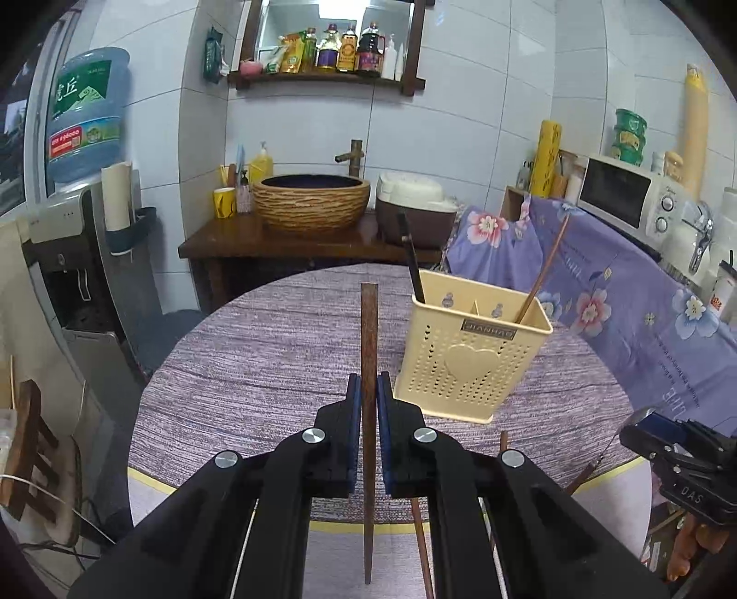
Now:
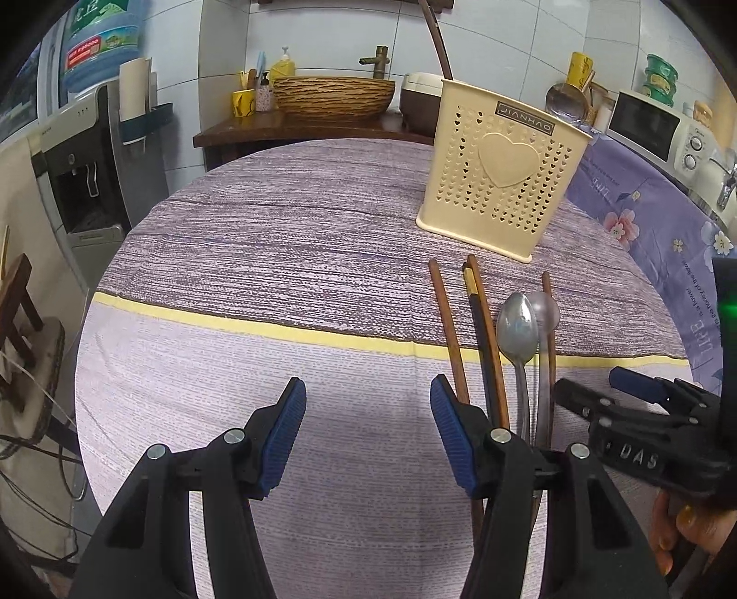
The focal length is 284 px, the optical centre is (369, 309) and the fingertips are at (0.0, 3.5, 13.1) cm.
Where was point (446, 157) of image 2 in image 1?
[414, 363]
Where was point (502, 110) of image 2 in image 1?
[468, 326]
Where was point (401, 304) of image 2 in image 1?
[381, 494]
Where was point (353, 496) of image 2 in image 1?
out of view
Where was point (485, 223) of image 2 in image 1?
[450, 403]
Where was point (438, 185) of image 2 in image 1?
[409, 380]
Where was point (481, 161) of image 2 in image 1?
[447, 366]
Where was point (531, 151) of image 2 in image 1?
[492, 354]
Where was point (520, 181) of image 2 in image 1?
[481, 375]
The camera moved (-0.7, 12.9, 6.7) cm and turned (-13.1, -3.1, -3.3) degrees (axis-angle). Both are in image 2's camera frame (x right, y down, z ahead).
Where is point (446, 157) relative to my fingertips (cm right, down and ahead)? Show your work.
Match in image 1: (414, 363)
Lens distortion: too large to triangulate
Depth by eye ≈ 22.1 cm
Right of the camera ≈ 6.9 cm
Down from the camera ≈ -13.6 cm
From the fingertips = (right, down, depth) - fingertips = (6.9, -13.6, 22.1) - (0.0, 3.5, 13.1) = (6.9, -17.1, 9.0) cm
If I closed now, would that point be between the fingertips? no
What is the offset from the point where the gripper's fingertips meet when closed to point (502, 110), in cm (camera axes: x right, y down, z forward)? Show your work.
Match in image 1: (468, 326)
Lens distortion: too large to triangulate
Depth by eye ≈ 17.0 cm
Right of the camera ≈ 10.9 cm
Down from the camera ≈ -16.3 cm
From the fingertips = (right, down, depth) - fingertips = (10.9, -16.3, 17.0) - (0.0, 3.5, 13.1) = (10.9, -19.8, 3.9) cm
If I closed now, would that point be between the fingertips? no
